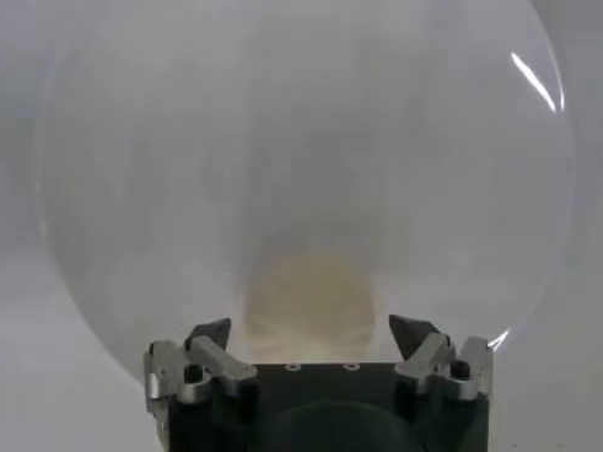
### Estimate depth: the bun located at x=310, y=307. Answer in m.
The depth is 0.258 metres.

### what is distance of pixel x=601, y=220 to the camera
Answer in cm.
Pixel x=601, y=220 sits about 29.9 centimetres away.

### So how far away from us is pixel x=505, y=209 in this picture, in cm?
It's about 27.5 centimetres away.

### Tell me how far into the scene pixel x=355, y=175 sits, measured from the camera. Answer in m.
Looks like 0.255 metres.

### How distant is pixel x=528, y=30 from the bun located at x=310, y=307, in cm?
Around 21.5 centimetres.

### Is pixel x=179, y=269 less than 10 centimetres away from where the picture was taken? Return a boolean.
false

